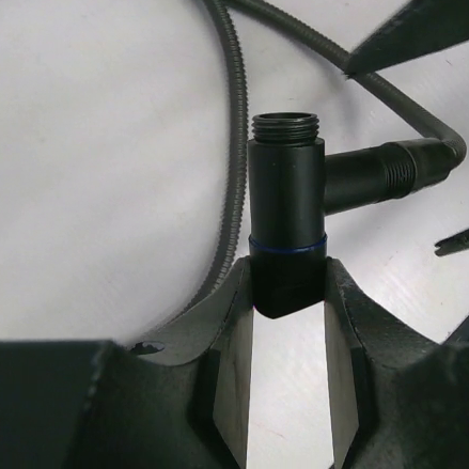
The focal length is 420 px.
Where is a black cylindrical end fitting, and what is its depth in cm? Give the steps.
Pixel: (287, 241)
Edge pixels: (251, 215), (323, 214)
Span in pixels = √((323 − 251)² + (215 − 214)²) = 72 px
Physical span ≈ 2.2 cm
Depth = focal length × physical span / span in pixels = 420 × 2.2 / 72 = 12.8 cm
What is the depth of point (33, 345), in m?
0.034
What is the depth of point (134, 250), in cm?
28.0
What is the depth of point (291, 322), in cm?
30.0
